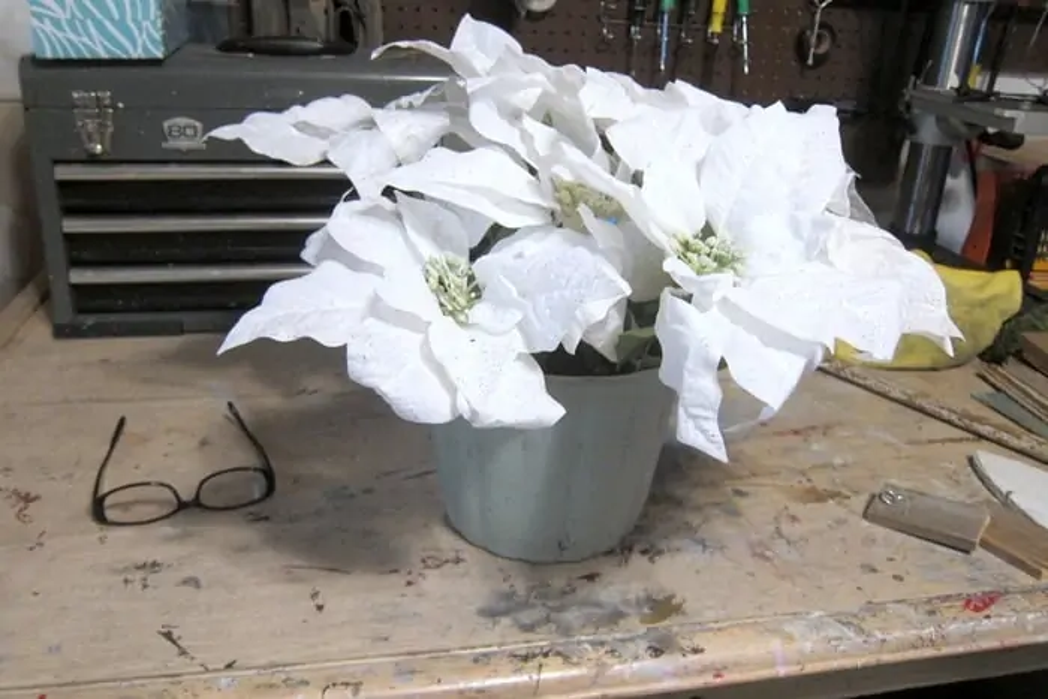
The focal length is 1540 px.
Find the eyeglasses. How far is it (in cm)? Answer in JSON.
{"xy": [169, 499], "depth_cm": 122.3}
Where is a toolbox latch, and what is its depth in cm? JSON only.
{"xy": [93, 120], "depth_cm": 143.1}
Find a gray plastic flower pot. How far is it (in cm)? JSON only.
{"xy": [559, 472], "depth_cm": 112.0}
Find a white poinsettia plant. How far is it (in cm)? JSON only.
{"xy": [583, 244], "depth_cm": 103.9}
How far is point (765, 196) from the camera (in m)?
1.040
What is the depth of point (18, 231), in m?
1.657
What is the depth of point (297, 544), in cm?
117.3
